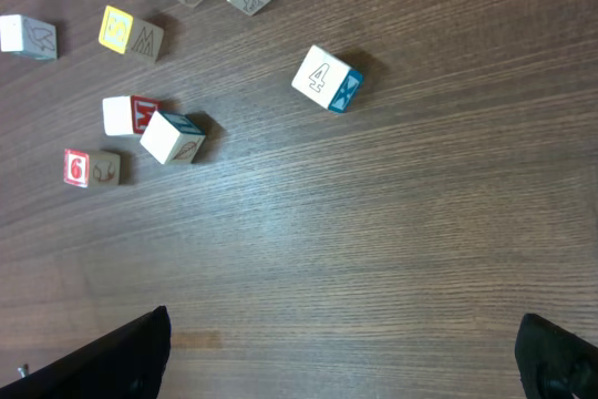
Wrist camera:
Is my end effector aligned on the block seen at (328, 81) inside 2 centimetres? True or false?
False

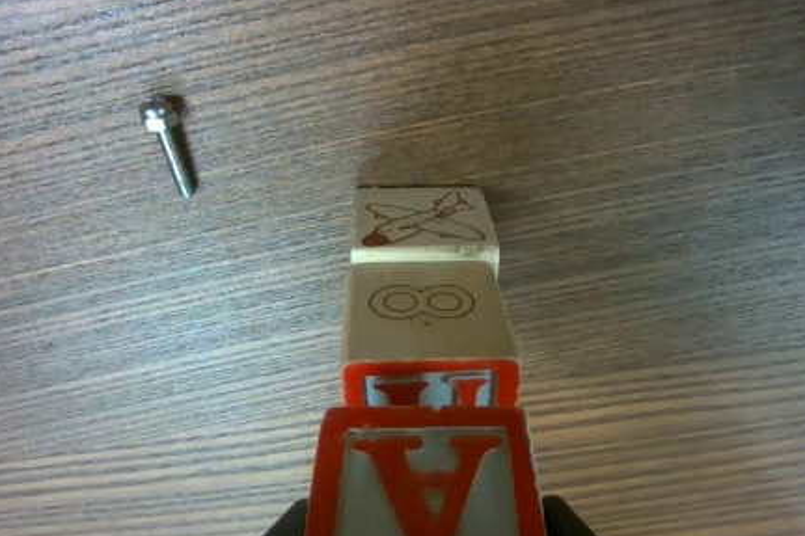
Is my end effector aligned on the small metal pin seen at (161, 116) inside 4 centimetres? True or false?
False

